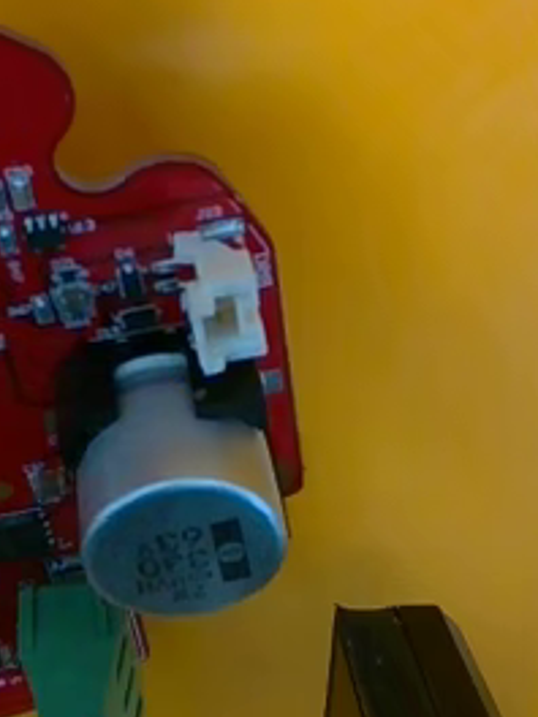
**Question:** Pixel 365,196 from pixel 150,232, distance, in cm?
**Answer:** The segment joining pixel 365,196 and pixel 150,232 has a length of 2.4 centimeters.

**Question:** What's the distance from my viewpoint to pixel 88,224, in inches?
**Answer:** The camera sees pixel 88,224 at a depth of 3.2 inches.

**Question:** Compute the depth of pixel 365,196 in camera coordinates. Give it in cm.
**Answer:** Pixel 365,196 has a depth from the camera of 10.0 centimeters.

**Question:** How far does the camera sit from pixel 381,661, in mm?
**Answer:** Pixel 381,661 lies at roughly 101 millimeters from the camera.

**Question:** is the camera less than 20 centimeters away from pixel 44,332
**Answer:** yep

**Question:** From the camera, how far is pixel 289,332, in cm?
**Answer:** Pixel 289,332 appears at a camera distance of 10.6 centimeters.

